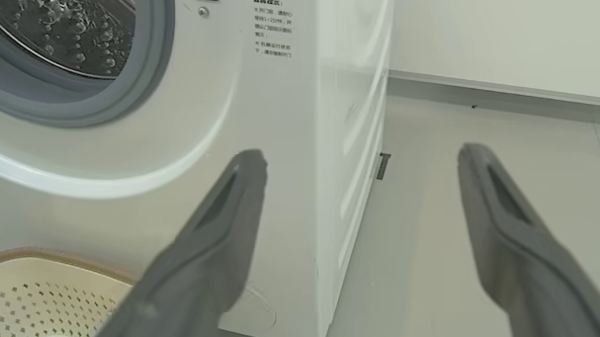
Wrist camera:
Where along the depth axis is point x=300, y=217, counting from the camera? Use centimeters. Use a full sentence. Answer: Point x=300, y=217 has a depth from the camera of 48.6 cm.
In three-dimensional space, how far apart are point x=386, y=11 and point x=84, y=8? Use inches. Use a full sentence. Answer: Point x=84, y=8 lies at a distance from point x=386, y=11 of about 16.1 in.
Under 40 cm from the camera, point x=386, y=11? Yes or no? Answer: no
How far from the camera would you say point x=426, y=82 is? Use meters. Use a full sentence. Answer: The camera sees point x=426, y=82 at a depth of 1.155 m.
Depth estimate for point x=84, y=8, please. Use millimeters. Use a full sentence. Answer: Measured from the camera, point x=84, y=8 is 669 mm away.
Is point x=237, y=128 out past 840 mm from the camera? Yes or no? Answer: no
